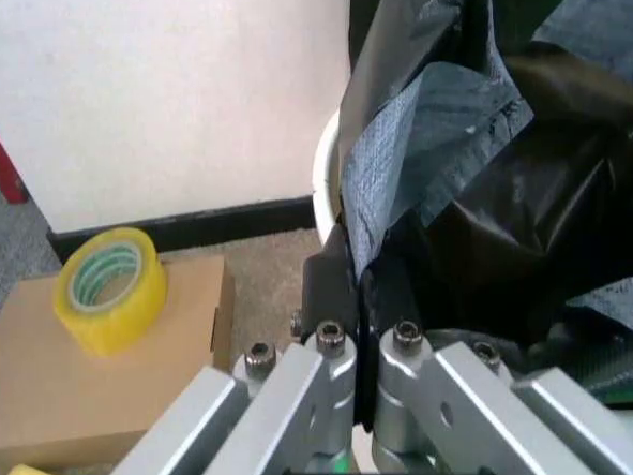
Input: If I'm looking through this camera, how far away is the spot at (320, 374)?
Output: 0.08 m
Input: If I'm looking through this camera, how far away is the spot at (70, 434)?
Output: 0.36 m
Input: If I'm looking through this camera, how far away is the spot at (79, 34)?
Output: 0.40 m
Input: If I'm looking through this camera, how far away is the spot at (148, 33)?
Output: 0.41 m
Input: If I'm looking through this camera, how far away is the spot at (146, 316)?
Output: 0.42 m
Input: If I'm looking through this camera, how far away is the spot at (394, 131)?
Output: 0.11 m
